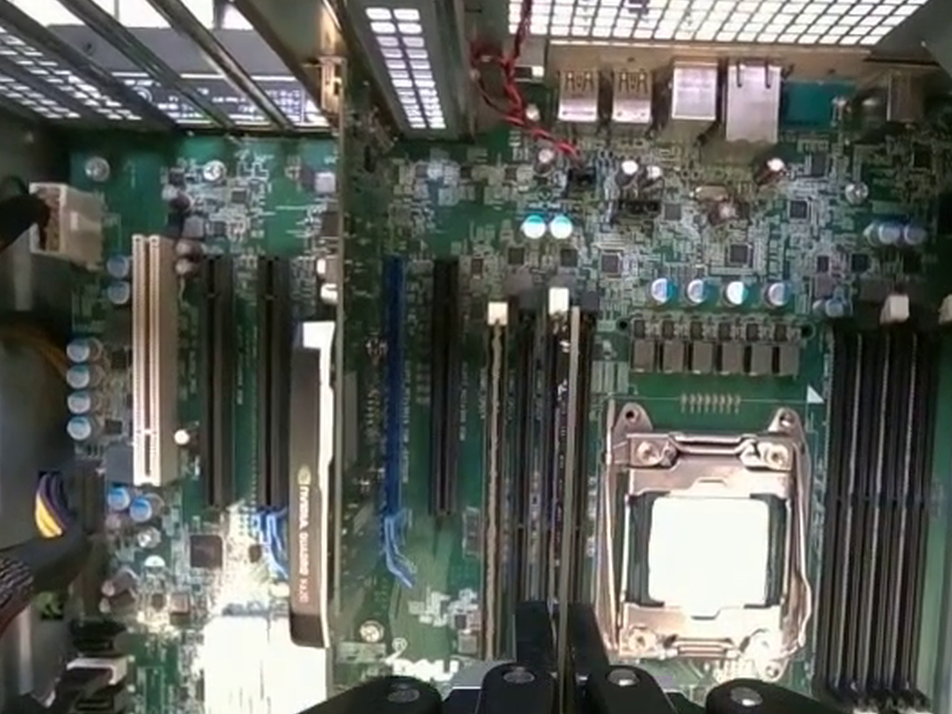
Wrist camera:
Ignore everything else; how wide is the CPU socket, in metres? Reply in plain English.
The CPU socket measures 0.074 meters across.
Report the depth value at the motherboard at (407,389). Use metres. Reply in plain English.
The motherboard at (407,389) has a depth from the camera of 0.257 meters.
